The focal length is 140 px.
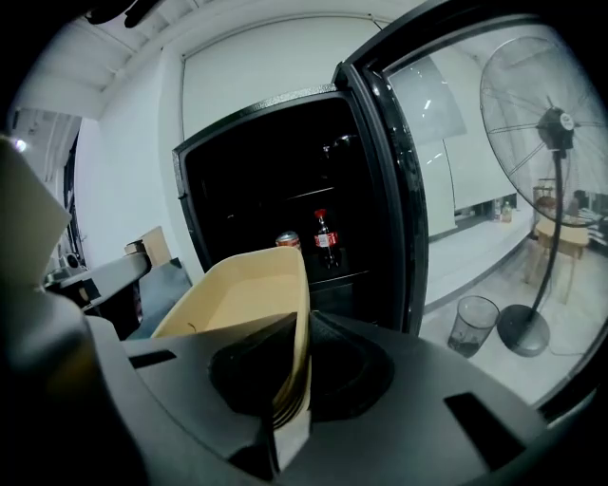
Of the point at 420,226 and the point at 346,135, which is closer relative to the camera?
the point at 420,226

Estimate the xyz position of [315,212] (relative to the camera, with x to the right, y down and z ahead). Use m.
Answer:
(0.030, -0.079, 0.372)

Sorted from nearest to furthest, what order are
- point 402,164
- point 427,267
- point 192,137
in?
point 402,164 → point 427,267 → point 192,137

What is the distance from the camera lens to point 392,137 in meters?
0.135

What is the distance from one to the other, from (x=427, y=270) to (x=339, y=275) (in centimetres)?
20.8

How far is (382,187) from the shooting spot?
168 millimetres

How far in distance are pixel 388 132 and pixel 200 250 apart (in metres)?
0.366

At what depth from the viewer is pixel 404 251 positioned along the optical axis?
0.558 feet

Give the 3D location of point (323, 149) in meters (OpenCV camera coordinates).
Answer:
(0.038, -0.187, 0.259)

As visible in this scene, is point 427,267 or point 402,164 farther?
point 427,267

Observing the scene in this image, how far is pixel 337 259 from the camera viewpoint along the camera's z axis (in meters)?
0.386

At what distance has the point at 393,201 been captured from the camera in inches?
6.26

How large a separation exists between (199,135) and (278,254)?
0.282 meters

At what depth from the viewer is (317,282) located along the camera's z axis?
0.353 m

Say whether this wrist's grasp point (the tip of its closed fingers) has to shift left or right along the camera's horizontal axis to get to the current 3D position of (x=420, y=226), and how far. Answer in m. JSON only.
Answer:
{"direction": "right", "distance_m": 0.155}

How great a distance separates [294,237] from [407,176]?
0.921ft

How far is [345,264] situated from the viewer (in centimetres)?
38.0

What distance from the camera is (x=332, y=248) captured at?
14.71 inches

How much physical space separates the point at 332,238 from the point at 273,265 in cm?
21.8

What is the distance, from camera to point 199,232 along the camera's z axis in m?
0.245

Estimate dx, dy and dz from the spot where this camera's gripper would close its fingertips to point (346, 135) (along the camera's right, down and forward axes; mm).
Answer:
(82, -244, 110)

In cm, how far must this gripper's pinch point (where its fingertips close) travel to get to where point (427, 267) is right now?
19.4

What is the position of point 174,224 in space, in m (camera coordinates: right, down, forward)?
(-0.733, -0.099, 0.643)

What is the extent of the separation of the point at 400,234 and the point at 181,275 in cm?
96.8

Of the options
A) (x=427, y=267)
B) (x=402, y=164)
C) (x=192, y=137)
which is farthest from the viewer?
(x=192, y=137)

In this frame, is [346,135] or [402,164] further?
[346,135]
